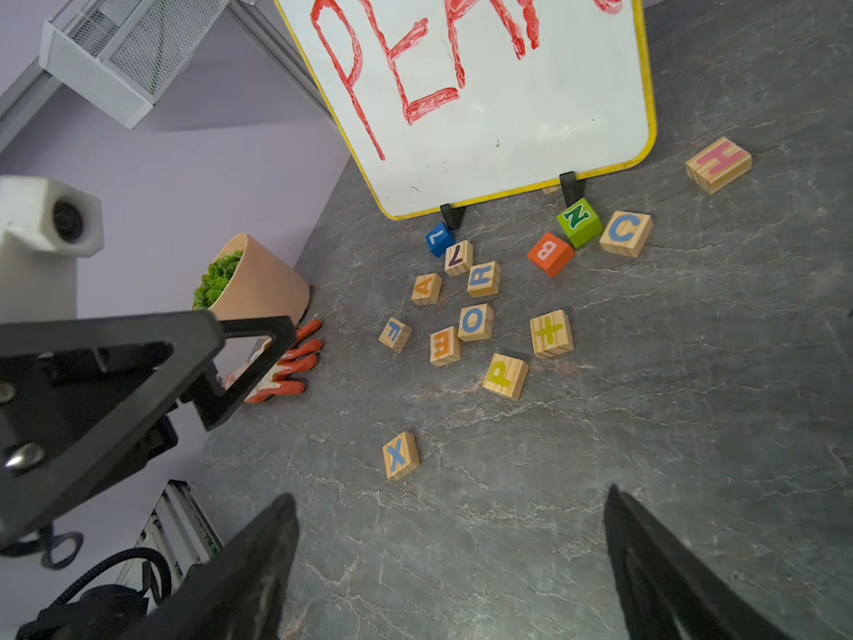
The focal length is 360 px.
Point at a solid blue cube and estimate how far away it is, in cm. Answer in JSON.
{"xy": [438, 238], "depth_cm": 42.4}
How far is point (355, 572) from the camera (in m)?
0.32
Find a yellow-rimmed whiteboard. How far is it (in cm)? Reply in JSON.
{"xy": [481, 96], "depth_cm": 34.0}
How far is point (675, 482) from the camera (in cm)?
21.6
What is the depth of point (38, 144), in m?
0.49
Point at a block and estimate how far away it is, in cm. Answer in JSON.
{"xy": [722, 161], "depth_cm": 26.3}
